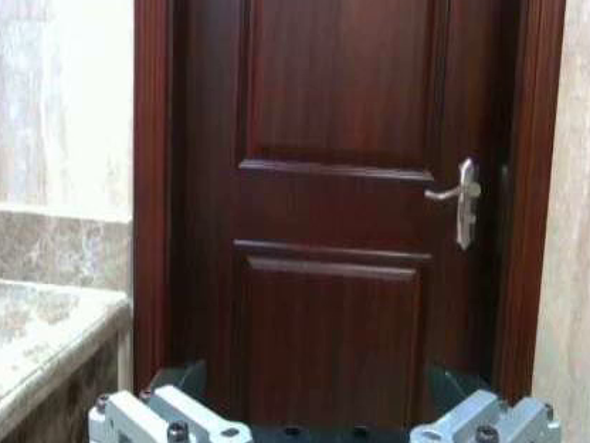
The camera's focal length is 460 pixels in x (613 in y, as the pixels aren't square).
In camera coordinates, point (450,217) has a depth of 95.3 centimetres.
The distance between the lens and the door handle at (465,206) is 93.9 centimetres.
Point (193,220) is at a depth of 96.0 centimetres.
Comparing point (74,206) and point (436,440), the more distant object is point (74,206).
The distance from the camera to point (472,95) is 92.6 centimetres.
From the lens, point (444,102) is about 93.1 centimetres away.
